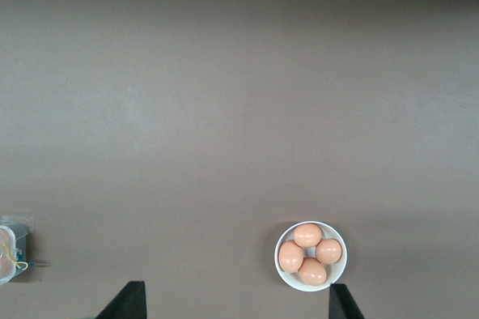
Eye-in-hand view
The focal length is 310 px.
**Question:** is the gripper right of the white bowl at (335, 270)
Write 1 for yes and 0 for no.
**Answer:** 0

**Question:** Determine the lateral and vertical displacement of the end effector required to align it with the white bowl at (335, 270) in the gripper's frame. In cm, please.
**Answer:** It's 13.9 centimeters right and 13.9 centimeters down in the gripper's frame.

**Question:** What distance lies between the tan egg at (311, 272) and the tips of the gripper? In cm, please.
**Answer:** I estimate 36.9 centimeters.

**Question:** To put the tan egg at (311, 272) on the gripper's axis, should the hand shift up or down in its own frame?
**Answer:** In gripper coordinates, the vertical direction toward the tan egg at (311, 272) is down.

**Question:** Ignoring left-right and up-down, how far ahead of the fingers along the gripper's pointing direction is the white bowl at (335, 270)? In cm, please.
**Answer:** It's 34.6 centimeters.

